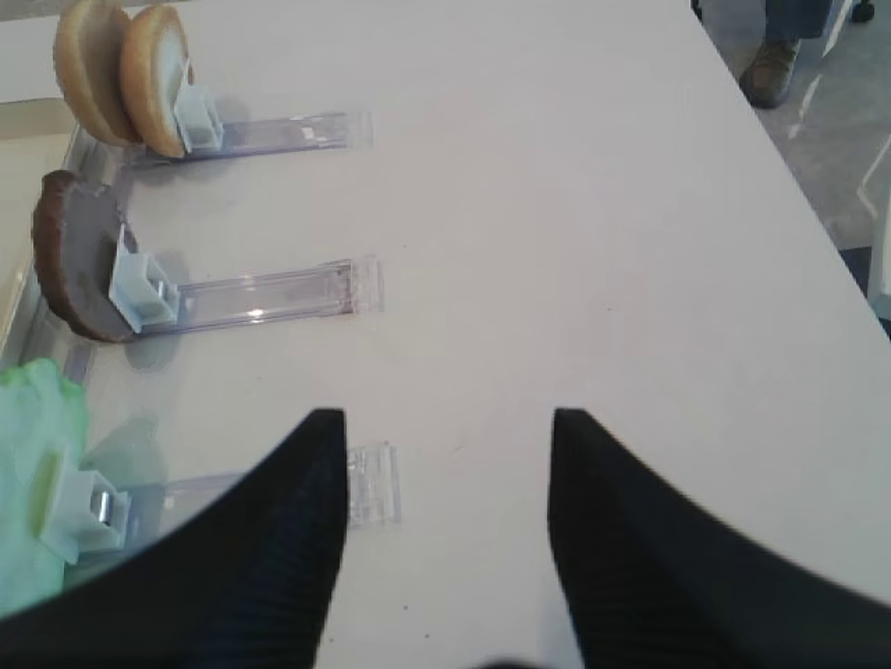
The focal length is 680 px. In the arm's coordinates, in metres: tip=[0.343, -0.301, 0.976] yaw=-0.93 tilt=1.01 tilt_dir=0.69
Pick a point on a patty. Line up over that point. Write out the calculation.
Patty: at (77, 258)
Spot straight below the gripper: (480, 659)
Offset right in the image ~ -0.188 m
Offset up in the image ~ 0.165 m
Image right, in the arm's axes = (cos(yaw), sin(yaw)) = (cos(-0.93), sin(-0.93)) = (0.598, -0.802)
Image up, in the arm's axes = (-sin(yaw), cos(yaw)) = (0.802, 0.598)
Move = offset right * image right + offset up * image up = -0.188 * (0.598, -0.802) + 0.165 * (0.802, 0.598) = (0.020, 0.249) m
New position = tip + move = (0.343, -0.301) + (0.020, 0.249) = (0.363, -0.052) m
Distance to move = sqrt(0.020**2 + 0.249**2) = 0.250 m
Lined up before moving (within 0.02 m)? 0.250 >= 0.02, so no
